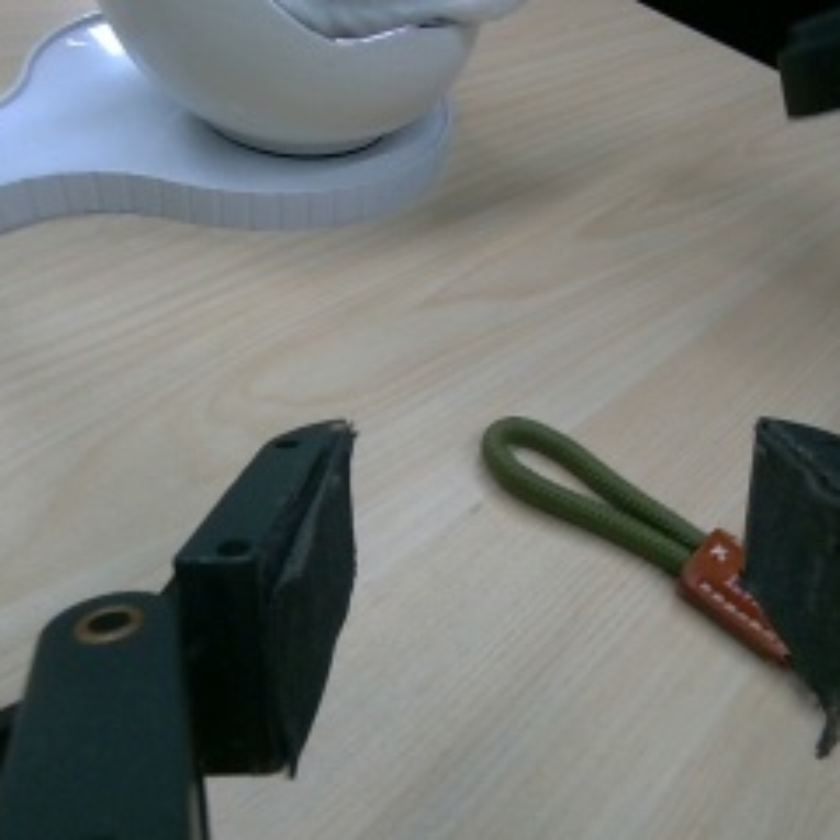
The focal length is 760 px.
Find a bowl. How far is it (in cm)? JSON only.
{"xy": [299, 92], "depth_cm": 24.1}
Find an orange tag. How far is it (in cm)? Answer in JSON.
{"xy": [712, 589], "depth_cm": 19.5}
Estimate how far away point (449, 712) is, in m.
0.168
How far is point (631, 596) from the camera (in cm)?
19.9
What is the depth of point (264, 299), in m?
0.247
